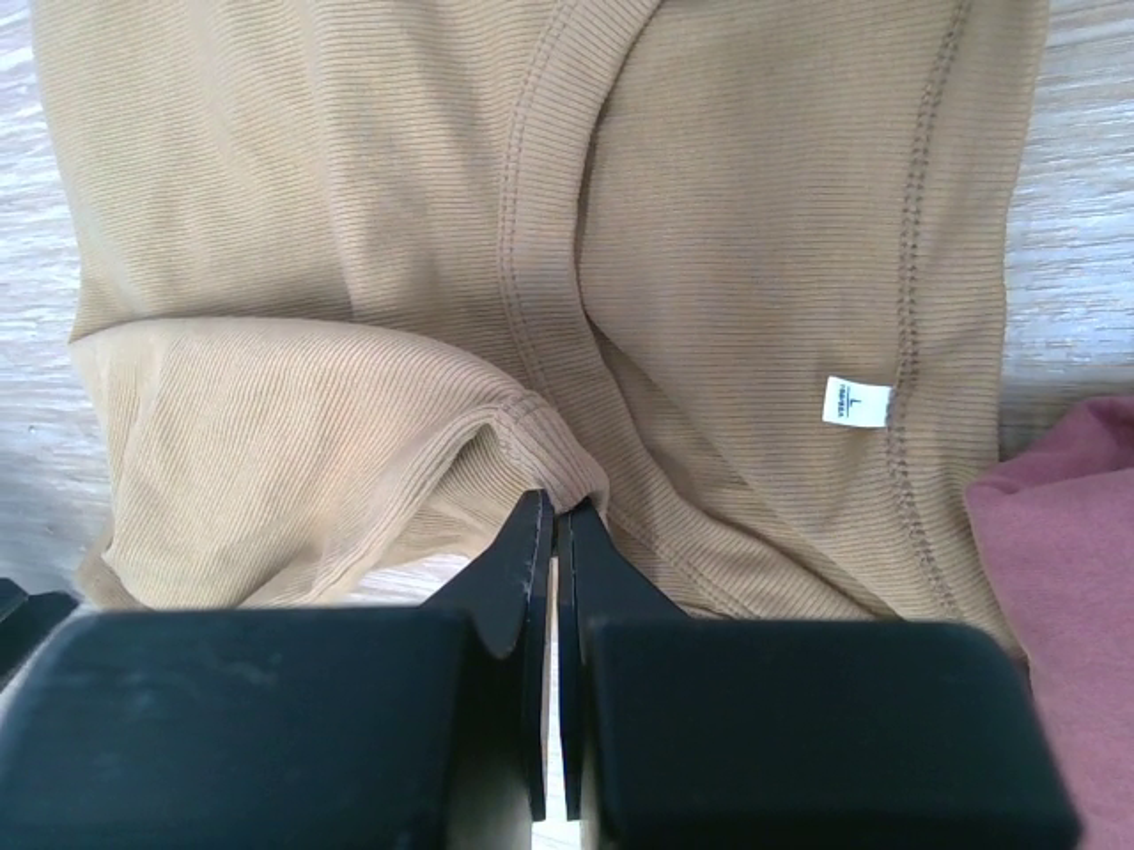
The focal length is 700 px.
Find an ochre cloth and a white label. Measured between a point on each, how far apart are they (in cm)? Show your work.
Ochre cloth: at (431, 257), depth ≈ 20.9 cm
White label: at (856, 406), depth ≈ 17.3 cm
Gap in the image plane ≈ 12.2 cm
Depth gap = 20.9 - 17.3 = 3.6 cm
Distance = √(gap in the image plane² + depth gap²) = √(12.2² + 3.6²) = 12.7 cm
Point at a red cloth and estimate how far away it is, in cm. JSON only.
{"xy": [1053, 509], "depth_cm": 13.2}
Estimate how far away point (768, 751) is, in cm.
3.1
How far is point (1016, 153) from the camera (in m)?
0.143
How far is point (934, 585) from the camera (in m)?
0.169
